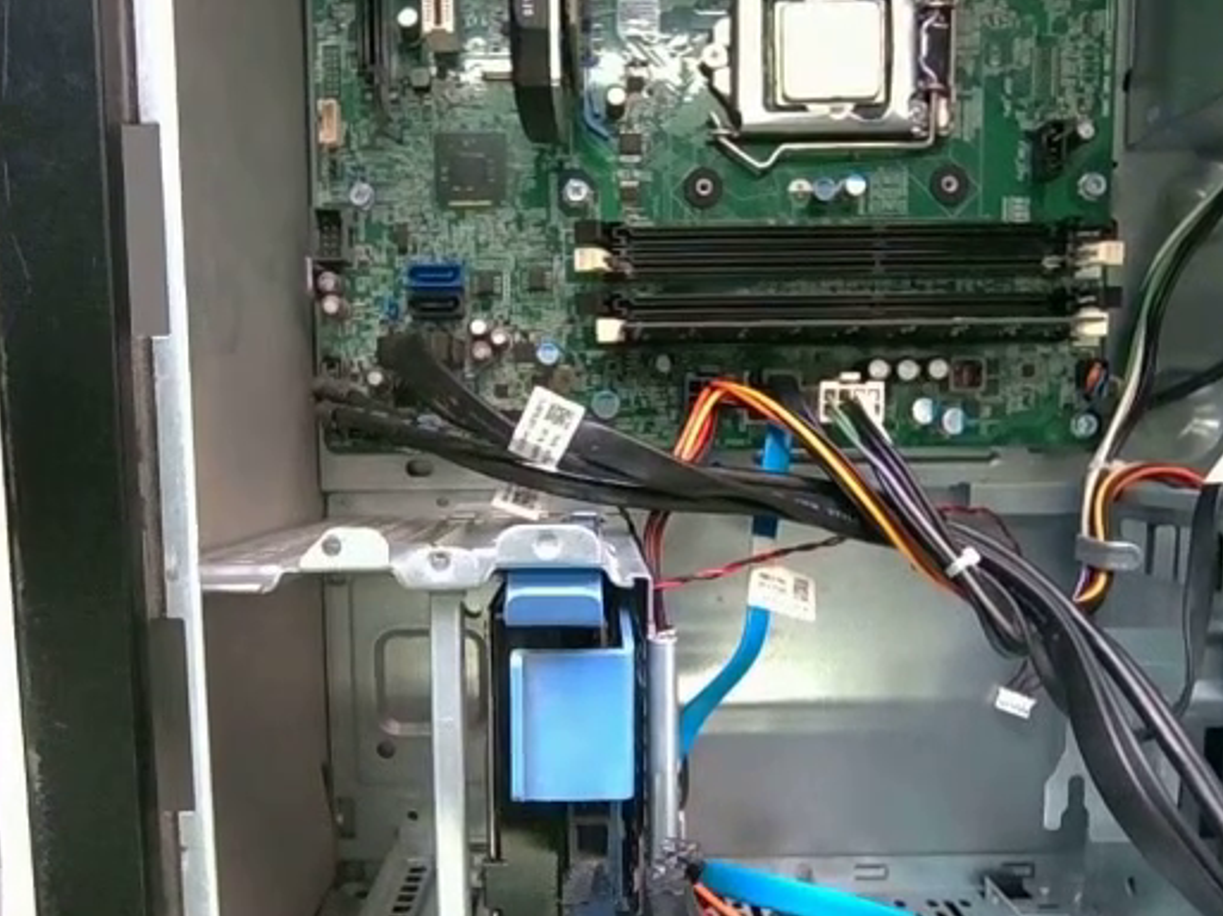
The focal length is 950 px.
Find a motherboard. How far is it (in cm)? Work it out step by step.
Location: (635, 177)
Edges: (315, 200), (1109, 200)
Size in the image = 1109 - 315 = 794 px
Real size ~ 24.2 cm
Depth = focal length * real size / size in the image = 950 * 24.2 / 794 = 29.0 cm
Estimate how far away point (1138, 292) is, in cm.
29.4
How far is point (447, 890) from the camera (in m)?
0.168
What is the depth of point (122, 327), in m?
0.140
